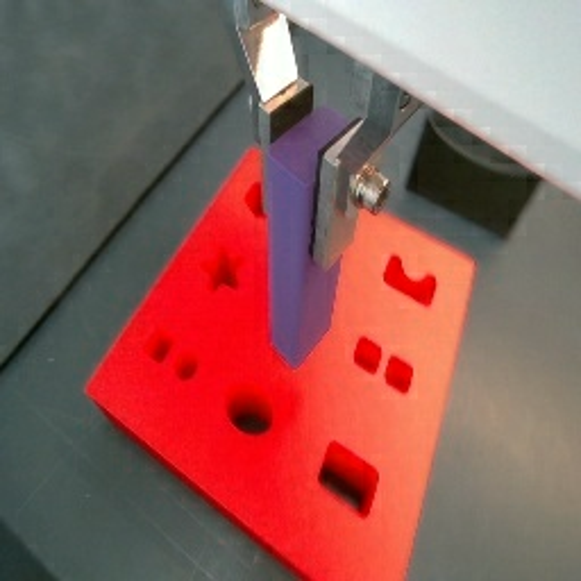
The distance from the camera to the point at (39, 439) is 28.5cm.
Between the point at (389, 105) and the point at (296, 114), the one lying at greater depth is the point at (296, 114).
The camera's distance to the point at (452, 298) comes out to 29.2cm.
The scene depth at the point at (216, 443) is 23.8cm.
The distance from the camera to the point at (175, 461) is 23.2cm.
